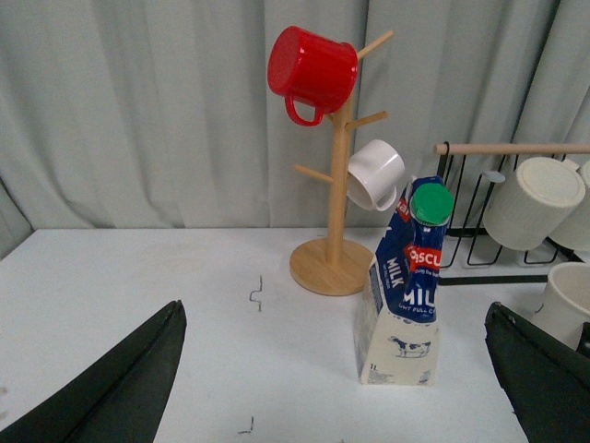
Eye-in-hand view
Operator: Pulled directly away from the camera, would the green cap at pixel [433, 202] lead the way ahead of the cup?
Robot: no
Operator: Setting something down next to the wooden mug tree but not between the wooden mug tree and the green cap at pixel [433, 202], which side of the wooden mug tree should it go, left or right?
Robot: left
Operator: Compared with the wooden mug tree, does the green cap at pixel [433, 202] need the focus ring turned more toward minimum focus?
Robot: yes
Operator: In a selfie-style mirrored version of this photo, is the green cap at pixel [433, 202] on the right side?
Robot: no
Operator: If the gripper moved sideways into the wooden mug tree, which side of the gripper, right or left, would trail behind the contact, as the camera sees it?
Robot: left
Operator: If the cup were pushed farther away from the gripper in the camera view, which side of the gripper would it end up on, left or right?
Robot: right
